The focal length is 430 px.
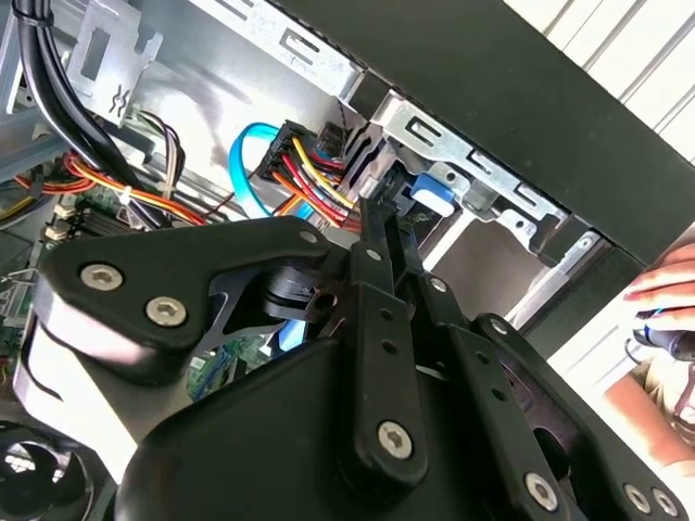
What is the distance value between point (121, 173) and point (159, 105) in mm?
98

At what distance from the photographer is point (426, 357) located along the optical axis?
0.106 metres

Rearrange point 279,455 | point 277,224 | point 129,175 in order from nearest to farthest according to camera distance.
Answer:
point 279,455 → point 277,224 → point 129,175

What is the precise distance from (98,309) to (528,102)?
0.131m

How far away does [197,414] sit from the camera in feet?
0.201

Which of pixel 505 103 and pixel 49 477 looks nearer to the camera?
pixel 505 103

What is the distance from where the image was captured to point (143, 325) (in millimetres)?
66

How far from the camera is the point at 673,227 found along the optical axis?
15.7 cm

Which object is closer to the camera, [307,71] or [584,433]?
[584,433]

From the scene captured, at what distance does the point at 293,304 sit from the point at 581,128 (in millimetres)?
109

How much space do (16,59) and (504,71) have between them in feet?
0.641

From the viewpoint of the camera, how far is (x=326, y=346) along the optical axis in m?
0.085

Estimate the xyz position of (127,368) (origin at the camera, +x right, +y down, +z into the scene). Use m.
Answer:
(-0.034, 0.017, 0.067)

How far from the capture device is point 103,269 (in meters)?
0.072

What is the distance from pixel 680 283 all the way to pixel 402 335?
364mm

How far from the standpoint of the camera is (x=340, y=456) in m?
0.063

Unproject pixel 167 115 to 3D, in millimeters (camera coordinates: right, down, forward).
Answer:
(-124, -99, 297)

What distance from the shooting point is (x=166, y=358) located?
67 mm

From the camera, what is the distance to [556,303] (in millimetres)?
172

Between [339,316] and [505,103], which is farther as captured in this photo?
[505,103]

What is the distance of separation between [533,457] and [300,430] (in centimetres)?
3.9

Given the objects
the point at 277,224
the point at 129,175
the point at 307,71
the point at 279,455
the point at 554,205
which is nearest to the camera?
the point at 279,455

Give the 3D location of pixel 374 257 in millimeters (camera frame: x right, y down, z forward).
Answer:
(8, 0, 120)
